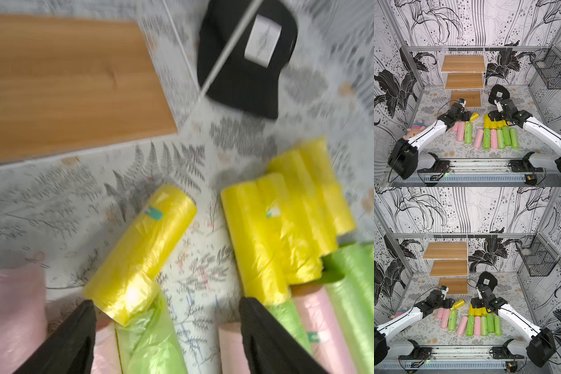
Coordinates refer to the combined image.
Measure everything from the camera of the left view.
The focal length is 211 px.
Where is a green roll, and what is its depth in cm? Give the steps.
Location: (147, 340)
Opposite edges: (118, 347), (175, 331)
Size in the image = sqrt((175 - 118)^2 + (347 - 331)^2) = 59 px
Physical size: about 4.9 cm
Distance from the camera = focal length * physical size / size in the image = 211 * 4.9 / 59 = 17.5 cm
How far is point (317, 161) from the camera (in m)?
0.310
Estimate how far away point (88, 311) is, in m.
0.086
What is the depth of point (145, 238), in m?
0.203
